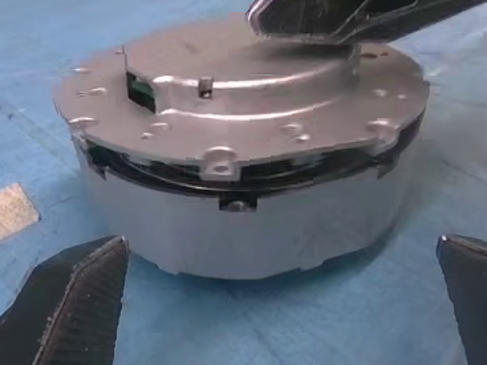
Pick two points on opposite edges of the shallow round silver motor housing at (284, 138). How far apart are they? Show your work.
Actual size ~ 8.0 cm
Edges: (86, 179), (424, 110)
Apparent size = sqrt((424 - 86)**2 + (179 - 110)**2) = 345 px
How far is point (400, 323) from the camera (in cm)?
12.7
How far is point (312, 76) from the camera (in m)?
0.116
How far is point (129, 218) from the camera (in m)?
0.121
